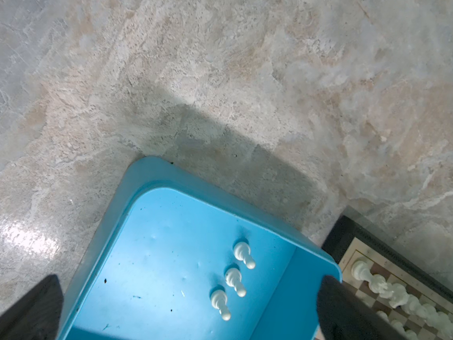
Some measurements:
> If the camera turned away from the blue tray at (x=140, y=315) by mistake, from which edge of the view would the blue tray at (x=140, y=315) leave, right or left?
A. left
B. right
A.
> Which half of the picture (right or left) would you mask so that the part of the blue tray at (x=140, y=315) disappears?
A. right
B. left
B.
